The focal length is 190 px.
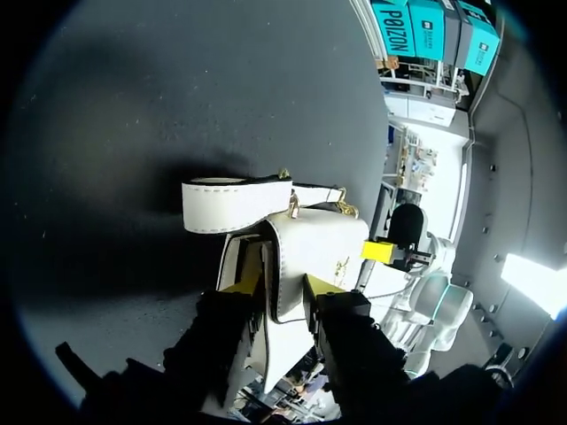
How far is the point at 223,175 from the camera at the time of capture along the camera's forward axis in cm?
10.1

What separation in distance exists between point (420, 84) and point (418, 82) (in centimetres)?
4.9

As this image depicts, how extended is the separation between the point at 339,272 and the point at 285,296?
8.9 cm

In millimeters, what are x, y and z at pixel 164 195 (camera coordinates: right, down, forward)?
(-56, -7, 75)

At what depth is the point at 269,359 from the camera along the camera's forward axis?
9.8 centimetres

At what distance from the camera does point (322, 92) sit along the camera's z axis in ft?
0.54

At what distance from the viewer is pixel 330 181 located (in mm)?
227

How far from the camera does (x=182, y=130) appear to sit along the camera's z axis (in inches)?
2.89

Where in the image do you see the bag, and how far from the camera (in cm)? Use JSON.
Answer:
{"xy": [319, 240], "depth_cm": 12.9}

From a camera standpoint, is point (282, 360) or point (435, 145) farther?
point (435, 145)

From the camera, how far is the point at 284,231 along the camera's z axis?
0.10 m

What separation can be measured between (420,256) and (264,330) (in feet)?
0.84

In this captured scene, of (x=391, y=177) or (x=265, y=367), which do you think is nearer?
(x=265, y=367)

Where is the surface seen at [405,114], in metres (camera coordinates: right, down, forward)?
(2.658, -2.099, 3.049)

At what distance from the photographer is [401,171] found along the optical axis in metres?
3.80

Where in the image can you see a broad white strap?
[235,206]

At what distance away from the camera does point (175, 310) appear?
9.0 cm

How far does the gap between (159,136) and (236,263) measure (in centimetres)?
8.7

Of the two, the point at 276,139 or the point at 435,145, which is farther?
the point at 435,145
